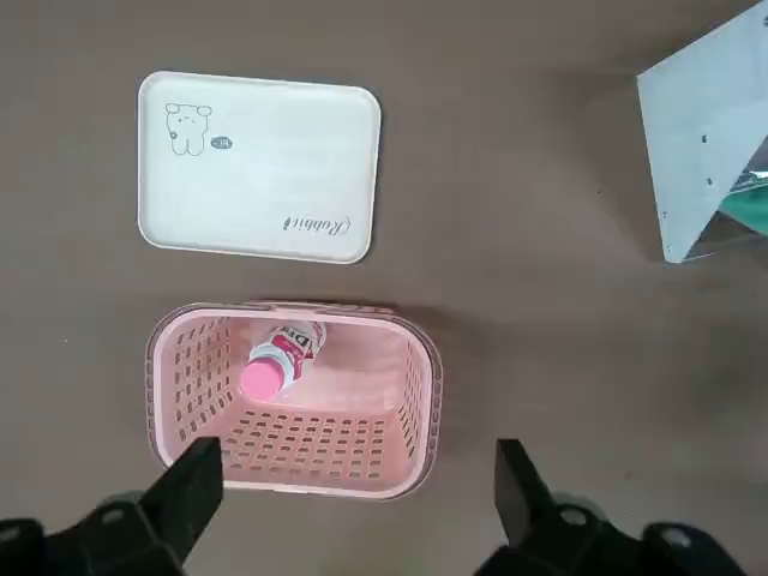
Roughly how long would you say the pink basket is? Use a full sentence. Taking its longest dimension, the pink basket measures about 11.8 inches.
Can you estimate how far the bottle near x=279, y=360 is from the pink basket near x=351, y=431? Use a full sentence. The distance from the pink basket near x=351, y=431 to the bottle near x=279, y=360 is 8.2 inches.
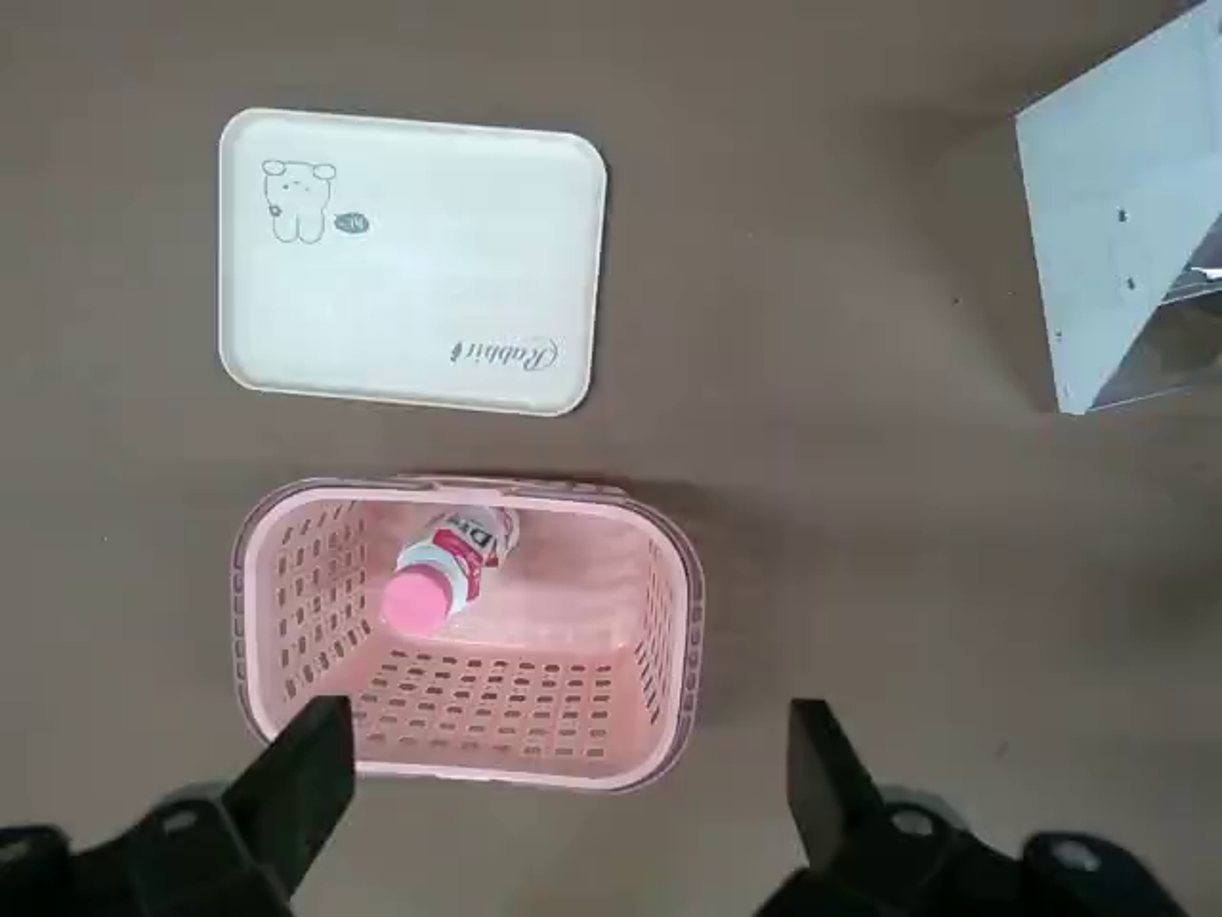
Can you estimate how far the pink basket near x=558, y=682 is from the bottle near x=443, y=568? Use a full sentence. The distance from the bottle near x=443, y=568 to the pink basket near x=558, y=682 is 8.2 inches.
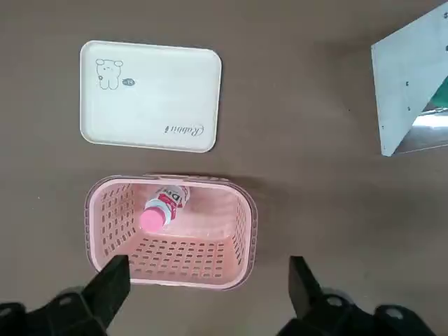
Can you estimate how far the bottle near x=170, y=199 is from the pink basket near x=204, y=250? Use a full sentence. The distance from the pink basket near x=204, y=250 to the bottle near x=170, y=199 is 7.3 inches.
